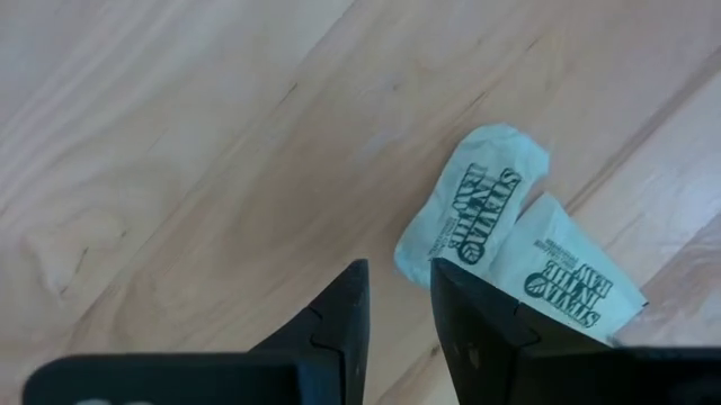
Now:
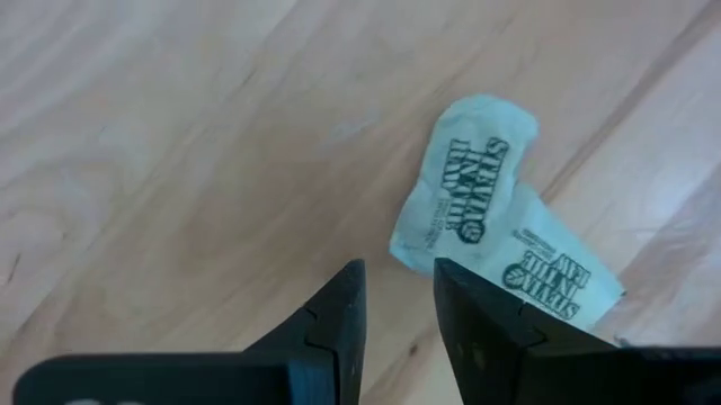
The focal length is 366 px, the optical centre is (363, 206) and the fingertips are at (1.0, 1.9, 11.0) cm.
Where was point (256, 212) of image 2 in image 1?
[292, 218]
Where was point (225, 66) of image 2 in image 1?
[271, 80]
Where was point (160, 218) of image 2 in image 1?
[208, 220]
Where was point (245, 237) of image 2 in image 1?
[281, 241]
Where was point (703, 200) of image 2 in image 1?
out of view
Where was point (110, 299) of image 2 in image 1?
[163, 292]
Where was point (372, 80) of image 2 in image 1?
[403, 96]
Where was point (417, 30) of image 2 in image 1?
[449, 49]
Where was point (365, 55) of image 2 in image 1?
[399, 71]
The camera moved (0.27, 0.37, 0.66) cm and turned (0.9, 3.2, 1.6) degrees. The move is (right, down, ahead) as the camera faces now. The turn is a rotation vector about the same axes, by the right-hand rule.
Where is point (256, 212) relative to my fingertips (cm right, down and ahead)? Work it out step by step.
Same point in image 1: (292, 218)
Lens distortion: small
Without the rotation = (292, 218) rotated by (-0.9, -3.2, -1.6) degrees = (271, 226)
Disparity in x = 271 - 256 = 15 px
Pixels from centre = 271 - 363 = -92 px
Depth = (focal length · move right - pixels from centre · move ahead) / disparity = (366 · 0.27 - (-92) · 0.66) / 15 = (98.82 - (-60.72)) / 15 = 159.54 / 15 = 10.6 cm
Right of the camera = (x - centre x) · depth / focal length = (256 - 363) · 10.6 / 366 = -3.1 cm
Down from the camera = (y - centre y) · depth / focal length = (212 - 206) · 10.6 / 366 = 0.2 cm
Offset = (right, down, depth) - fingertips = (-3.1, 0.2, 10.6) - (1.0, 1.9, 11.0) = (-4.1, -1.7, -0.4) cm
Between the fingers? maybe
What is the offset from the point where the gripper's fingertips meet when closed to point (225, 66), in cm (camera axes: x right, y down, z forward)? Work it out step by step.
Same point in image 1: (271, 80)
Lens distortion: small
Without the rotation = (271, 80) rotated by (-0.9, -3.2, -1.6) degrees = (246, 87)
Disparity in x = 246 - 225 = 21 px
Pixels from centre = 246 - 363 = -117 px
Depth = (focal length · move right - pixels from centre · move ahead) / disparity = (366 · 0.27 - (-117) · 0.66) / 21 = (98.82 - (-77.22)) / 21 = 176.04 / 21 = 8.4 cm
Right of the camera = (x - centre x) · depth / focal length = (225 - 363) · 8.4 / 366 = -3.2 cm
Down from the camera = (y - centre y) · depth / focal length = (66 - 206) · 8.4 / 366 = -3.2 cm
Offset = (right, down, depth) - fingertips = (-3.2, -3.2, 8.4) - (1.0, 1.9, 11.0) = (-4.2, -5.1, -2.6) cm
Between the fingers? no
